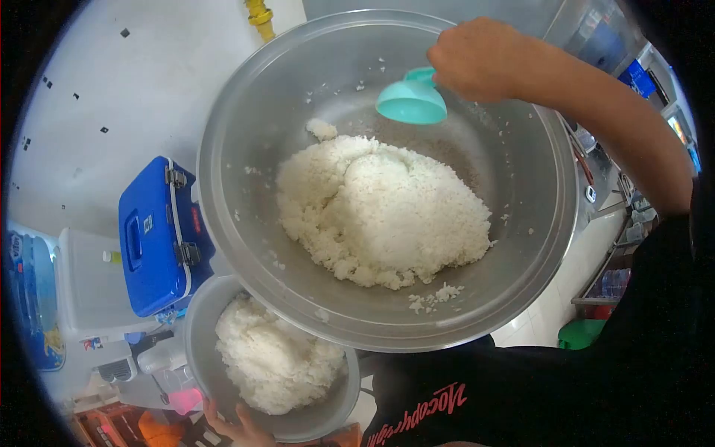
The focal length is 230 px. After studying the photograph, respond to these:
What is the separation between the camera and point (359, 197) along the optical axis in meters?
0.327

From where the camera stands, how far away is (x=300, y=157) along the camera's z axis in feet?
1.167

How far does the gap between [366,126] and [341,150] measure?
5.63 inches

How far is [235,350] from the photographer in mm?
345

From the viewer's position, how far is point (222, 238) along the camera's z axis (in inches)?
8.19

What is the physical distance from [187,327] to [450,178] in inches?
21.58

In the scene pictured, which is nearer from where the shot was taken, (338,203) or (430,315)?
(430,315)

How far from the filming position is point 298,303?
0.196 m

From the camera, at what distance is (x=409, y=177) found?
315mm

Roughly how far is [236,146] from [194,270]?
245 millimetres

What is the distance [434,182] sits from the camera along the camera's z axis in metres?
0.318

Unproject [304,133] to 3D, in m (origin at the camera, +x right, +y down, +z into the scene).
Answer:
(-0.107, -0.195, 0.428)

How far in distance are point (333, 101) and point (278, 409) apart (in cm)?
65.6

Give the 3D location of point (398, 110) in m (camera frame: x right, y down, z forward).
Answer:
(0.056, -0.163, 0.281)

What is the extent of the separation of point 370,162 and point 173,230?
0.376 meters

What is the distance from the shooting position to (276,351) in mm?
338

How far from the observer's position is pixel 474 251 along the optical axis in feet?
1.073

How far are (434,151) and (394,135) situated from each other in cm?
8.8

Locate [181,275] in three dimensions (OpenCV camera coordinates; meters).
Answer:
(-0.312, 0.081, 0.310)
